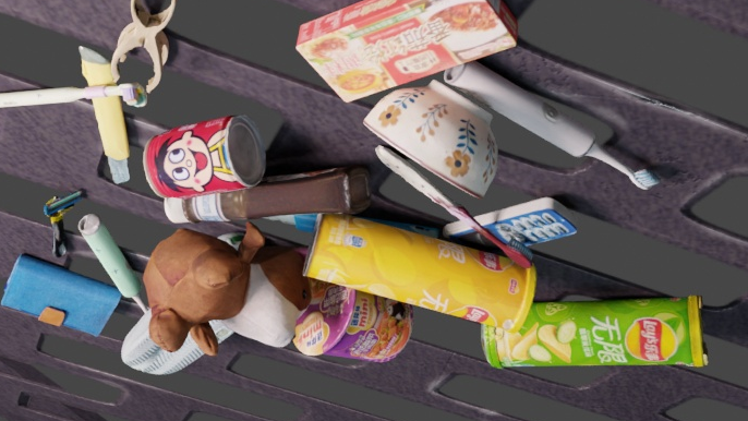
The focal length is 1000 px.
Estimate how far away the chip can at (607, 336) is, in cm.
104.1
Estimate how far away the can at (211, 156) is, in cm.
90.4
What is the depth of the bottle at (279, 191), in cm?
93.8
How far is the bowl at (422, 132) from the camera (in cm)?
80.1
